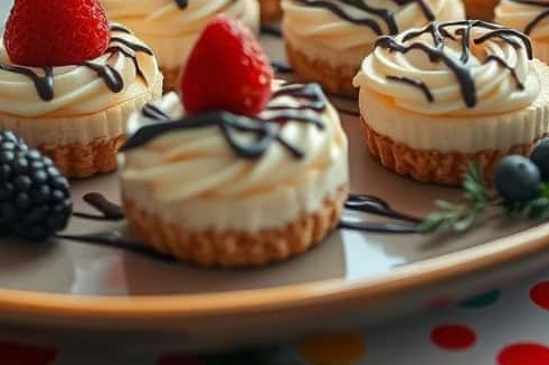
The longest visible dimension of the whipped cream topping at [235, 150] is 49 mm.
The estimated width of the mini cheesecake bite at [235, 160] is 48 mm.
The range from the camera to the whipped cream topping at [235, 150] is 440 mm.
